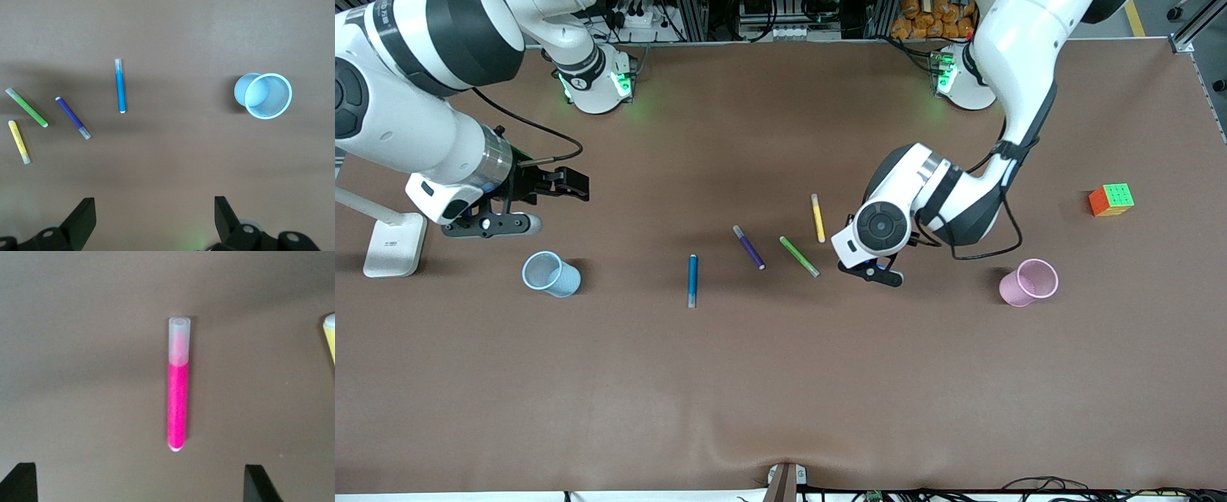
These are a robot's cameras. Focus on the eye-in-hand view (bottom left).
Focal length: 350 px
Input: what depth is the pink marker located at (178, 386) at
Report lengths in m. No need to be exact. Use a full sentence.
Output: In camera coordinates, the pink marker located at (178, 386) has a depth of 0.28 m.
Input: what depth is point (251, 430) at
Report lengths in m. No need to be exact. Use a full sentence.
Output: In camera coordinates, point (251, 430) has a depth of 0.32 m.
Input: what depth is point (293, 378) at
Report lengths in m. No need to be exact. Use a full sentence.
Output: In camera coordinates, point (293, 378) has a depth of 0.28 m.
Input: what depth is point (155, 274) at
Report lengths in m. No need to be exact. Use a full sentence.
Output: In camera coordinates, point (155, 274) has a depth of 0.23 m.
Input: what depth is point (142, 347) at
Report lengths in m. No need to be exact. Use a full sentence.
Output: In camera coordinates, point (142, 347) has a depth of 0.27 m.
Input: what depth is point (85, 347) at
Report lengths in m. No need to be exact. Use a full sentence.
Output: In camera coordinates, point (85, 347) has a depth of 0.27 m.
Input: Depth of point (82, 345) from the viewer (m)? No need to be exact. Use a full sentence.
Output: Relative to the camera, point (82, 345) sits at a depth of 0.27 m.
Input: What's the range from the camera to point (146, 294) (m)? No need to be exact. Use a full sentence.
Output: The depth of point (146, 294) is 0.24 m.
